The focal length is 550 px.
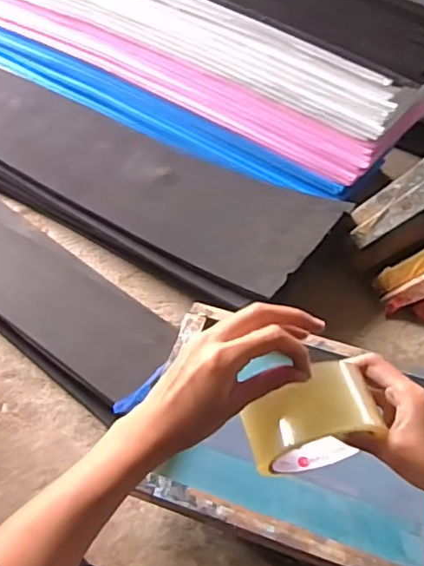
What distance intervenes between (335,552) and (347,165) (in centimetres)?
72.5

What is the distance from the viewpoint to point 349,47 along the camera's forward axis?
3.303ft

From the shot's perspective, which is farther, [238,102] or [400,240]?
[238,102]

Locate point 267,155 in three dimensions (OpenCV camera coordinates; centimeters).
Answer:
(11.5, -27.4, 124.1)

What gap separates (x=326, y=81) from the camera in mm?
1063

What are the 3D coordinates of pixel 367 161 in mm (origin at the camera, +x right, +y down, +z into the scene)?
(289, -226, 1103)

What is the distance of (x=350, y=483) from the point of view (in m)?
0.777

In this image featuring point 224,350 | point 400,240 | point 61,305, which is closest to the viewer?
point 224,350

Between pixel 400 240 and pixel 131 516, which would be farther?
pixel 400 240

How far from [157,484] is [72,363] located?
0.309 metres

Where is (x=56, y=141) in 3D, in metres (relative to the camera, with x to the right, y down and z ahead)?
(-0.362, -0.325, 1.258)

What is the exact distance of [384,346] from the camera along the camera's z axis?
102.4cm

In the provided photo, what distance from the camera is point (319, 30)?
1.031 meters

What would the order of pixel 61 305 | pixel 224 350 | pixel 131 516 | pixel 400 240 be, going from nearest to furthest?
pixel 224 350 → pixel 131 516 → pixel 61 305 → pixel 400 240

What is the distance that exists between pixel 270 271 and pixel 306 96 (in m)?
0.357

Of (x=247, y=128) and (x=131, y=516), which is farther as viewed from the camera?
(x=247, y=128)

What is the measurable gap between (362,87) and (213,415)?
32.56 inches

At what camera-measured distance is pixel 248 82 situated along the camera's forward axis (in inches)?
47.00

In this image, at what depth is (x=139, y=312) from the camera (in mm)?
984

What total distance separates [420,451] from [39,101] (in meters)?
1.245

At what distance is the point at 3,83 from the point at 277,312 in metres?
1.247

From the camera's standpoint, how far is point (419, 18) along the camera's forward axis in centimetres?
91.0

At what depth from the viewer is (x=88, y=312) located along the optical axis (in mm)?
965
